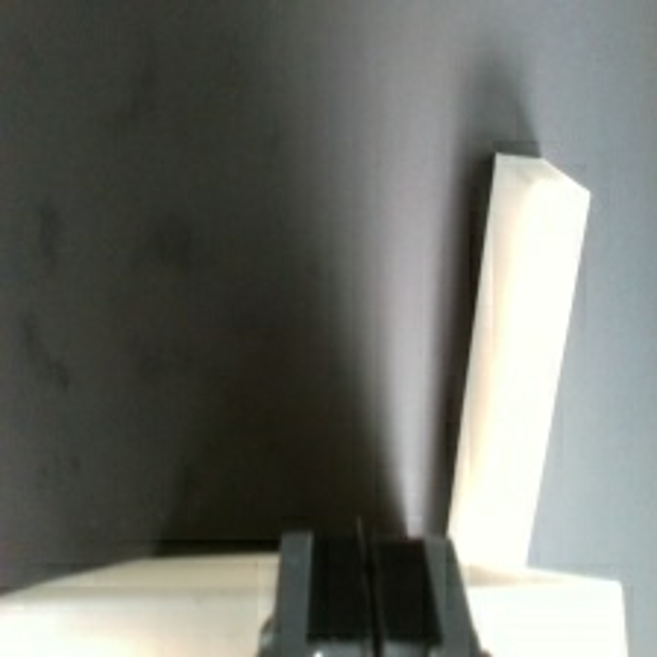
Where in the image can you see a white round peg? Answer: White round peg not found.
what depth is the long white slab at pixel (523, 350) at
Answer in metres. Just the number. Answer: 0.171
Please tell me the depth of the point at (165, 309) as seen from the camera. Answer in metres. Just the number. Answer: 0.180
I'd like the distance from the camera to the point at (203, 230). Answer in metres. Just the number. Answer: 0.175
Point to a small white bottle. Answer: No small white bottle visible.
